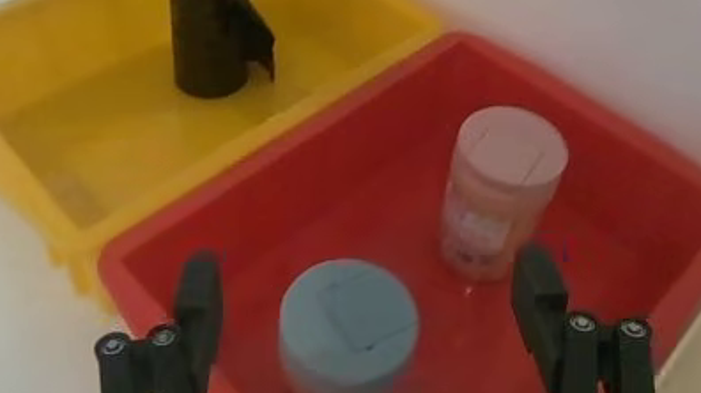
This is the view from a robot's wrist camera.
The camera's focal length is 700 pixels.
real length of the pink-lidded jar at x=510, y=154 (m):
0.088
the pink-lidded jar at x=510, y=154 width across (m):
0.046
